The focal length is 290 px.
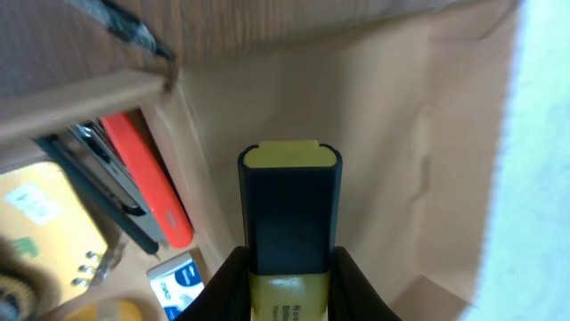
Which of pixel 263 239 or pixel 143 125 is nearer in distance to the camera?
pixel 263 239

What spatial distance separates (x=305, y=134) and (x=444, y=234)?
114mm

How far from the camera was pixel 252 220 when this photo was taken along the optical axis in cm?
7.5

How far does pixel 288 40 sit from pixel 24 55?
150mm

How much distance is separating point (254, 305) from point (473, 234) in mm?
156

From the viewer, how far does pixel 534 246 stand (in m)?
0.31

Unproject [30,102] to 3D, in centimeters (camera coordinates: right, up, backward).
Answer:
(-12.2, 2.7, -13.6)

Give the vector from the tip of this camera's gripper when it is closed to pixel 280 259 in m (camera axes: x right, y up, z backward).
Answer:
(-0.001, 0.007, 0.017)

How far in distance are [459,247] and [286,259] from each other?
161 mm

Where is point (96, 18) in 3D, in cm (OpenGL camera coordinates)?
(-9.7, 7.2, -14.5)

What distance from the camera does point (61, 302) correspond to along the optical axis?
156 millimetres

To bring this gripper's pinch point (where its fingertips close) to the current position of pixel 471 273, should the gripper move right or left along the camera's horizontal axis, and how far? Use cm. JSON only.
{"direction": "right", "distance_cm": 12.3}

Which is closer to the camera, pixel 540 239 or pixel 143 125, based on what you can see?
pixel 143 125

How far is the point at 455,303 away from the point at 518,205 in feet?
0.61

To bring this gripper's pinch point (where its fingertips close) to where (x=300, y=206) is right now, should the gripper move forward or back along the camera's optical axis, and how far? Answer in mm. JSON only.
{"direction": "back", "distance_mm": 21}

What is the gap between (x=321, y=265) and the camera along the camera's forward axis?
80 millimetres

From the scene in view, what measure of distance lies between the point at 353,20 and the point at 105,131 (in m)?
0.20

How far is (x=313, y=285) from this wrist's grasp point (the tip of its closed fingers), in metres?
0.02

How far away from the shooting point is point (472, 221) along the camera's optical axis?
0.17 meters

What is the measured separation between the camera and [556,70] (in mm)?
264

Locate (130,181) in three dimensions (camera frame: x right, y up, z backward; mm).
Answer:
(-84, -11, -154)

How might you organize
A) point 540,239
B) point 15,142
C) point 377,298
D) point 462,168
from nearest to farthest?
point 377,298 → point 15,142 → point 462,168 → point 540,239

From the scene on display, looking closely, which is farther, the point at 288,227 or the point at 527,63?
the point at 527,63

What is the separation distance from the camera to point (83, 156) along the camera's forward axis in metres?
0.15

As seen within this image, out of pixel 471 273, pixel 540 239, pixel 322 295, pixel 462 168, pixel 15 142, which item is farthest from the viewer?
pixel 540 239

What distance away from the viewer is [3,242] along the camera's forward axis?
0.13 m

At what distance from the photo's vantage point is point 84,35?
0.14 metres
